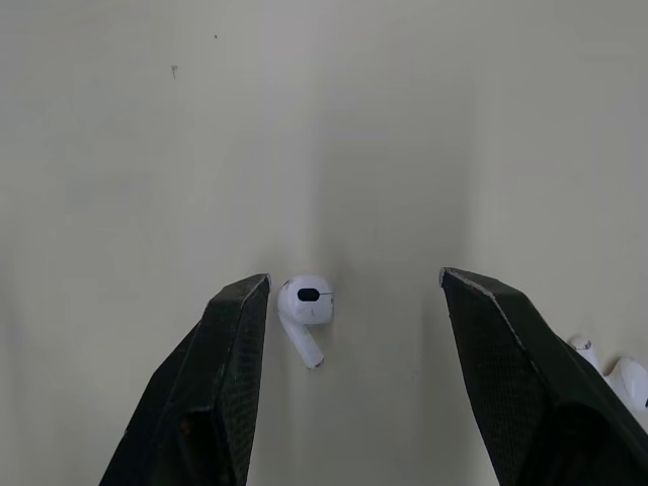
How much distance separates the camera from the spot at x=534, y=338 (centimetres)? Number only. 6.6
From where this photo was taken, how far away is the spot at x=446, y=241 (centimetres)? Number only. 12.3
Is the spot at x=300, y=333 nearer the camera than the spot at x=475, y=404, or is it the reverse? spot at x=475, y=404
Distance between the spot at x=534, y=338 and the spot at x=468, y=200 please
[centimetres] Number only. 6.4
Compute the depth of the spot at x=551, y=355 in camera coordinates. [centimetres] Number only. 6.3
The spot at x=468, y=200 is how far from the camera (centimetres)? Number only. 12.2
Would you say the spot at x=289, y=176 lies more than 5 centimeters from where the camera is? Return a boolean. True
